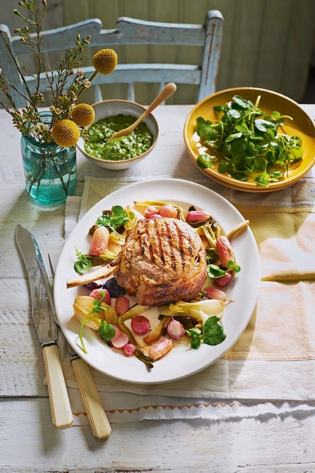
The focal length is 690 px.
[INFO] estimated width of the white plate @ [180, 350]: 26.5 cm
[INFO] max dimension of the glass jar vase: 12.9 cm
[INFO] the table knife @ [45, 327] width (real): 2.5 cm
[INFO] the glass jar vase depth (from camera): 93.9 cm
